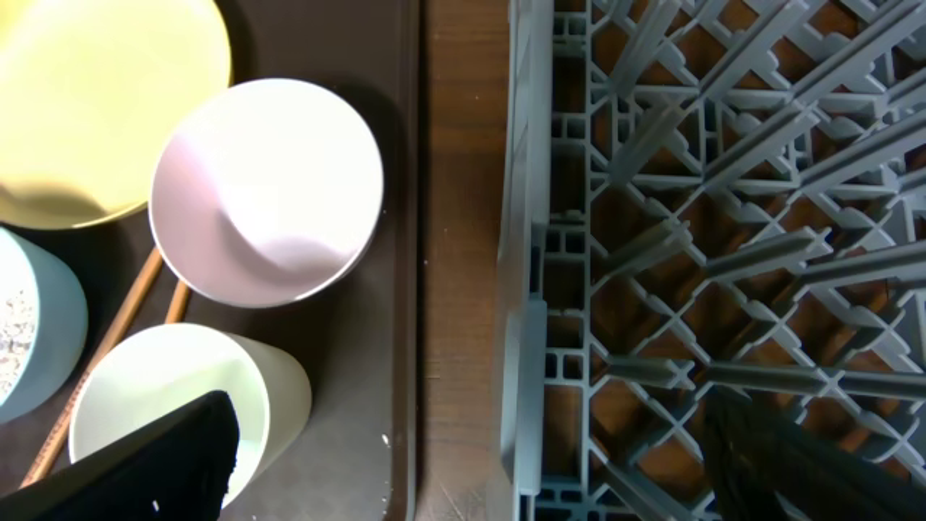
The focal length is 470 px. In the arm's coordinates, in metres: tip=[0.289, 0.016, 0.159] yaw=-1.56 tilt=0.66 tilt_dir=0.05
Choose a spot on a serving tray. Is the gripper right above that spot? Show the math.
Serving tray: at (398, 290)
Going straight down, the gripper lands at: (469, 391)
Error right in the image ≈ -0.040 m
Error up in the image ≈ 0.055 m
Image right, in the arm's axes = (cos(yaw), sin(yaw)) = (cos(-1.56), sin(-1.56)) = (0.011, -1.000)
Image up, in the arm's axes = (-sin(yaw), cos(yaw)) = (1.000, 0.011)
Move = error right * image right + error up * image up = -0.040 * (0.011, -1.000) + 0.055 * (1.000, 0.011) = (0.055, 0.041) m
Target = tip + move = (0.289, 0.016) + (0.055, 0.041) = (0.344, 0.057) m
Distance to move = sqrt(0.055^2 + 0.041^2) = 0.069 m
Lined up (within 0.02 m)? 0.069 >= 0.02, so no
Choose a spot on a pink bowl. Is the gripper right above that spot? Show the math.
Pink bowl: at (268, 188)
Going straight down, the gripper lands at: (469, 391)
Error right in the image ≈ -0.118 m
Error up in the image ≈ 0.114 m
Image right, in the arm's axes = (cos(yaw), sin(yaw)) = (cos(-1.56), sin(-1.56)) = (0.011, -1.000)
Image up, in the arm's axes = (-sin(yaw), cos(yaw)) = (1.000, 0.011)
Move = error right * image right + error up * image up = -0.118 * (0.011, -1.000) + 0.114 * (1.000, 0.011) = (0.113, 0.119) m
Target = tip + move = (0.289, 0.016) + (0.113, 0.119) = (0.402, 0.135) m
Distance to move = sqrt(0.113^2 + 0.119^2) = 0.164 m
Lined up (within 0.02 m)? 0.164 >= 0.02, so no
